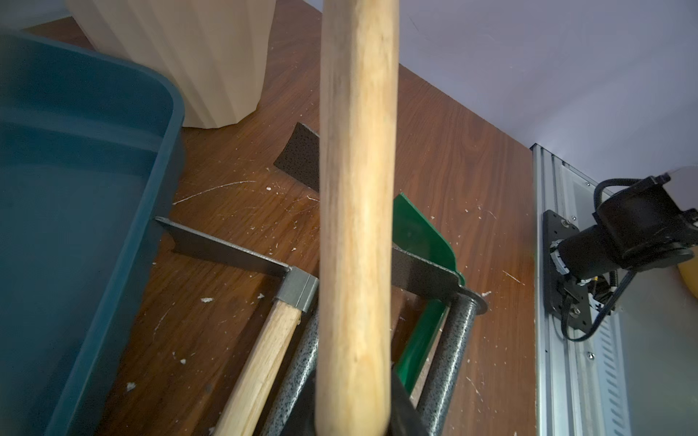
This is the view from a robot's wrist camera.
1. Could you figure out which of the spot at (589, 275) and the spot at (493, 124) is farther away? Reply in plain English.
Probably the spot at (493, 124).
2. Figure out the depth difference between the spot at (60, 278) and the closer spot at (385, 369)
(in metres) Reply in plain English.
The spot at (60, 278) is 0.111 metres farther back.
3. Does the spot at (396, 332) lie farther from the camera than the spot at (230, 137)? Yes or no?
No
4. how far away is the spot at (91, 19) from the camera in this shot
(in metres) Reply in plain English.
I'd say 0.195 metres.
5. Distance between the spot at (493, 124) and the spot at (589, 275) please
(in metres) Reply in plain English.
It's about 0.348 metres.
